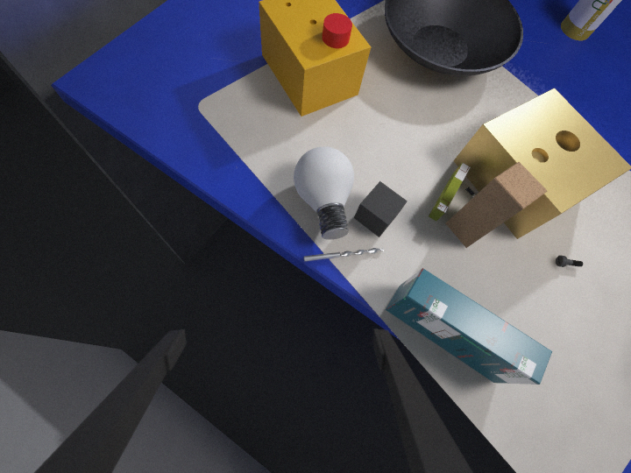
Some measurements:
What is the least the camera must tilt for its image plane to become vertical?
Approx. 68°
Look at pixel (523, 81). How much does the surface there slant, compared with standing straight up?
Approx. 89°
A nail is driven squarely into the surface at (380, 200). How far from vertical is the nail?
Approx. 0°
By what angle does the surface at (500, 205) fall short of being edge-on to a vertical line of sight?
Approx. 0°
